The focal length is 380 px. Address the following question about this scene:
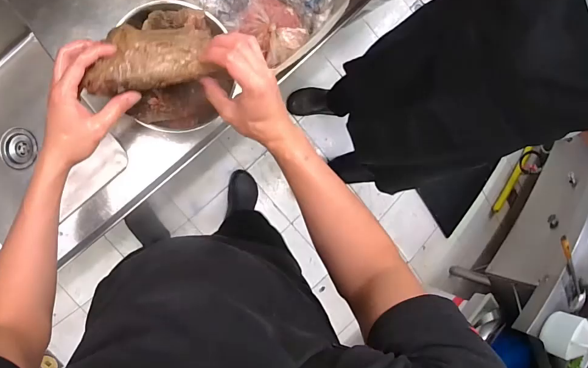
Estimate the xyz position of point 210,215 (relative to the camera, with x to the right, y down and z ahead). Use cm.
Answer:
(-32.3, 12.6, 145.1)

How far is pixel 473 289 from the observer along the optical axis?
1.787 m

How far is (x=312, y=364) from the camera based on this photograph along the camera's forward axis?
272 millimetres

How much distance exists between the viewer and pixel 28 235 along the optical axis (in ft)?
1.124

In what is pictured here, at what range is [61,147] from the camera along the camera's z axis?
35.4cm

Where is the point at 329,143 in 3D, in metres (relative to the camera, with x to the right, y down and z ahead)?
(0.154, -0.171, 1.632)

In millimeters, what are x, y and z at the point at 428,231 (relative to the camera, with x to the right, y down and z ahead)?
(690, 262, 1819)

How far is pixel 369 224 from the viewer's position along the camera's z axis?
1.490 ft

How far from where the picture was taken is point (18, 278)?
12.83 inches

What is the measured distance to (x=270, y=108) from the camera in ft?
1.422

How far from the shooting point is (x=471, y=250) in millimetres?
2011

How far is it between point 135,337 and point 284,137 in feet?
0.937

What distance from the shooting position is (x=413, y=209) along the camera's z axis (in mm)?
1794
